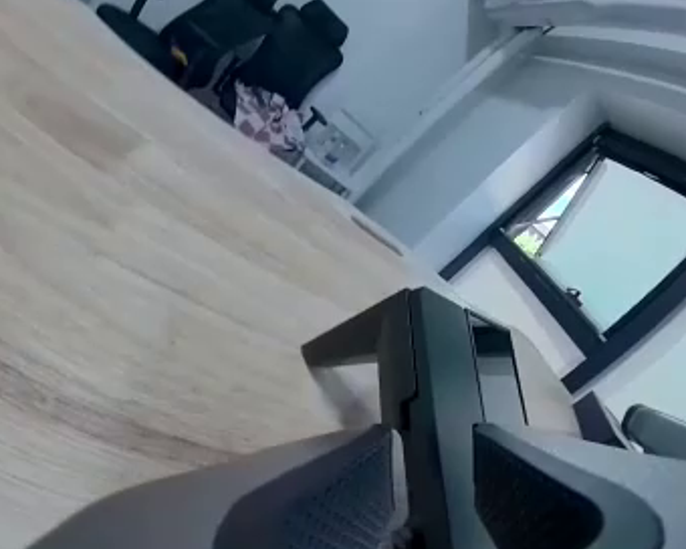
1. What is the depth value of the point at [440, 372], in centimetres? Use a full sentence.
Relative to the camera, the point at [440, 372] sits at a depth of 12.5 centimetres.
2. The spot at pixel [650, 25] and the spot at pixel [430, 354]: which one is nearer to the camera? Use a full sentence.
The spot at pixel [650, 25] and the spot at pixel [430, 354] differ in depth, and the closer of them is the spot at pixel [430, 354].
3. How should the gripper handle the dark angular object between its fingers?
Keep a firm, even grip on it and lift it clear of the table before moving or turning it, so that it doesn't scrape the surface.
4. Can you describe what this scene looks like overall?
The view is tilted, with two gripper fingers around a dark, angular object at a light wood surface. Beyond it are pale walls, a dark-framed window in a sloped recess, and black chairs with a patterned cloth nearby.
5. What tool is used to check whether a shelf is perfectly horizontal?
A spirit level
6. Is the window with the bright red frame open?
The window's frame is dark, not bright red, and it does look partly open.
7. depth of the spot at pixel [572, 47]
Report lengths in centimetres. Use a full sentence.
The photo places the spot at pixel [572, 47] at a depth of 121.6 centimetres.
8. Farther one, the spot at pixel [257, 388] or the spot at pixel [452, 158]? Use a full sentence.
Of the pair the spot at pixel [257, 388] and the spot at pixel [452, 158], the one farther out is the spot at pixel [452, 158].
